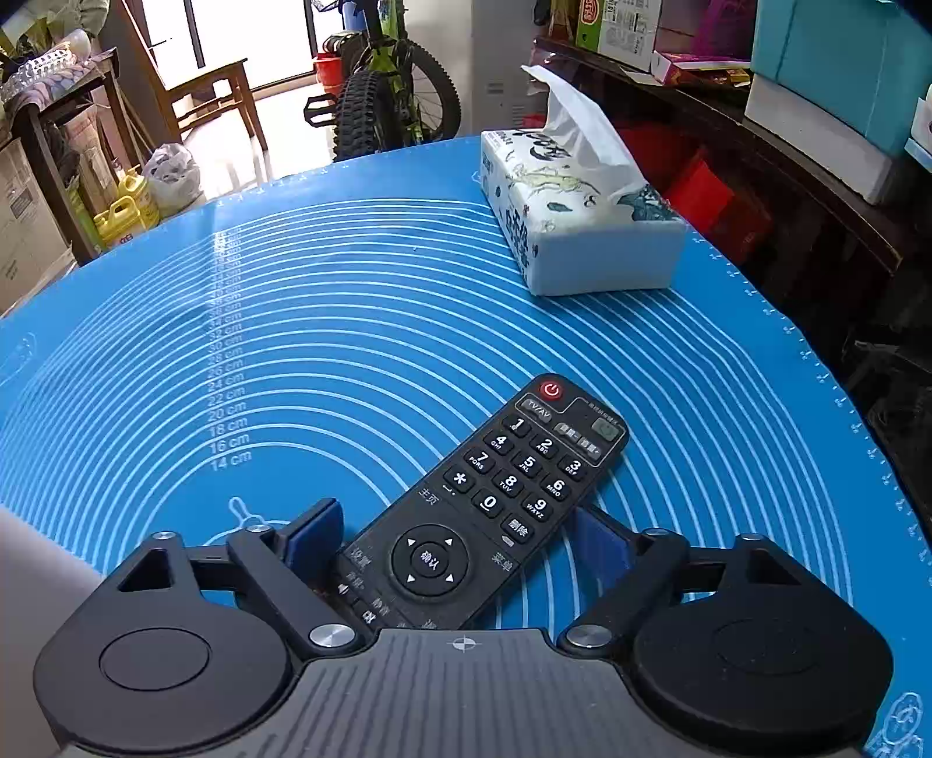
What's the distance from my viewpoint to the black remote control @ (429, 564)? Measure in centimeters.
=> 13.3
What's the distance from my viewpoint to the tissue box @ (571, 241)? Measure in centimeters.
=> 19.5
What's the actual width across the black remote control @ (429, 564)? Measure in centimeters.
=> 4.5
